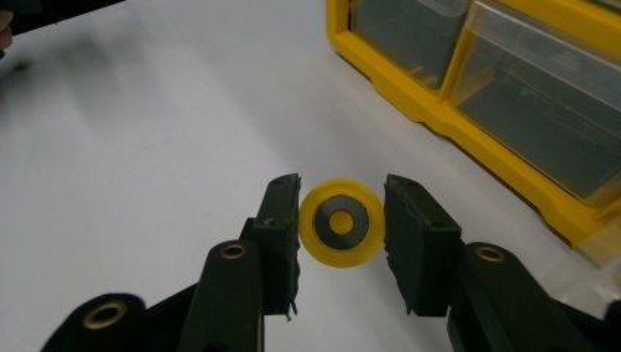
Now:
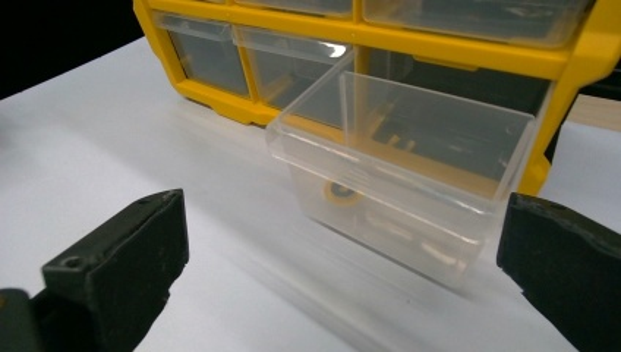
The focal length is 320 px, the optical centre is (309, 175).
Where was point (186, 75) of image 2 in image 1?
[349, 25]
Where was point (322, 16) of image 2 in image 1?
out of view
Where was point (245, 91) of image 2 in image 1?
[428, 77]
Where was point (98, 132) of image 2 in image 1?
[232, 74]
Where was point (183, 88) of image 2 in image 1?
[341, 44]
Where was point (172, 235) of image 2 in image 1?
on the gripper
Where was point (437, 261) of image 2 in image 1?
out of view
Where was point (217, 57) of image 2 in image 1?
[412, 25]
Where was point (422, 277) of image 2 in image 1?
out of view
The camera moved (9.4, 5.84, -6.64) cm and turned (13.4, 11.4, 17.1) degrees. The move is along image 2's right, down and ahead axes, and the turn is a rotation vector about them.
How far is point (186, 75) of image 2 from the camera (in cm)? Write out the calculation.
Match in image 1: (349, 25)
Lens distortion: small
Corrected for the turn = (349, 25) rotated by (-13.4, -11.4, -17.1) degrees = (253, 112)
Parallax in x = 253 − 186 = 67 px
Pixels from centre = 253 − 309 = -56 px
Depth = (focal length × move right − pixels from centre × move ahead) ÷ parallax = (320 × 9.4 − (-56) × (-6.64)) ÷ 67 = (3008 − 371.84) ÷ 67 = 2636.16 ÷ 67 = 39.3 cm
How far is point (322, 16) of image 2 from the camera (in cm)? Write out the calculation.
Match in image 1: out of view, so can't triangulate
Depth by eye ≈ 22.7 cm
